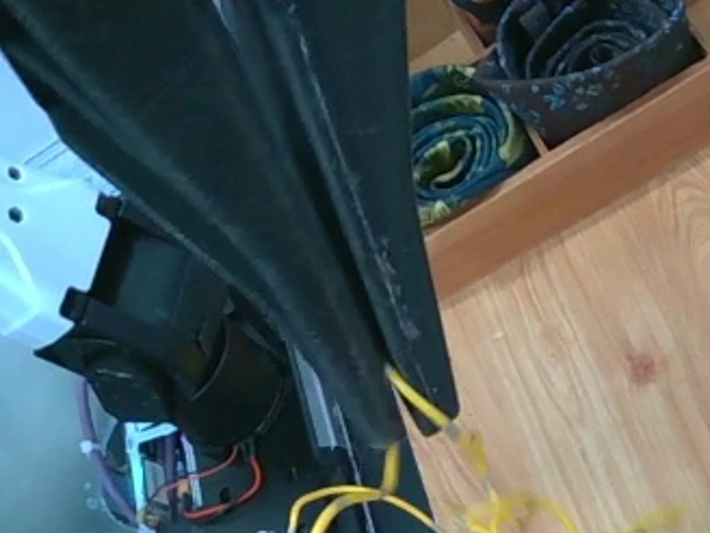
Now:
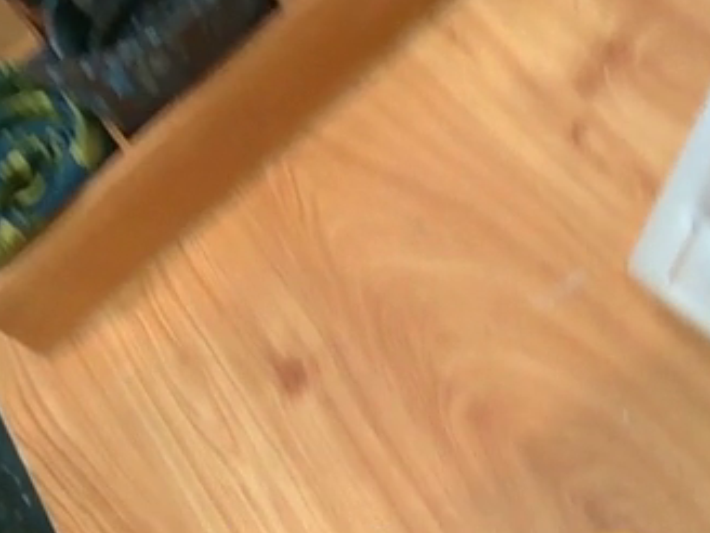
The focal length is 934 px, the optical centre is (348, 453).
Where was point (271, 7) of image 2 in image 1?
[699, 54]
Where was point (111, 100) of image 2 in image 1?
[543, 113]
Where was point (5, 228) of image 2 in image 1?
[437, 203]
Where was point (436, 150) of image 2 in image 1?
out of view
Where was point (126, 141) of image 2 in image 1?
[546, 149]
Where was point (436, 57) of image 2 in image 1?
out of view
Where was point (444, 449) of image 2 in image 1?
out of view
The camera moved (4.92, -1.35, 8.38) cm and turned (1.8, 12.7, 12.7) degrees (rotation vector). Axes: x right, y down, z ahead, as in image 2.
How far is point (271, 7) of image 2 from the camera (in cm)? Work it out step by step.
In image 1: (699, 54)
Lens distortion: small
Corrected for the turn = (699, 54) rotated by (-1.8, -12.7, -12.7) degrees = (391, 64)
Parallax in x = 391 - 271 = 120 px
Pixels from centre = 391 - 348 = 43 px
Depth = (focal length * move right - pixels from centre * move ahead) / parallax = (934 * 4.92 - 43 * 8.38) / 120 = (4595.28 - 360.34) / 120 = 4234.94 / 120 = 35.3 cm
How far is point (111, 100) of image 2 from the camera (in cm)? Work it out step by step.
In image 1: (543, 113)
Lens distortion: small
Corrected for the turn = (543, 113) rotated by (-1.8, -12.7, -12.7) degrees = (260, 139)
Parallax in x = 260 - 111 = 149 px
Pixels from centre = 260 - 348 = -88 px
Depth = (focal length * move right - pixels from centre * move ahead) / parallax = (934 * 4.92 - (-88) * 8.38) / 149 = (4595.28 - (-737.44)) / 149 = 5332.72 / 149 = 35.8 cm
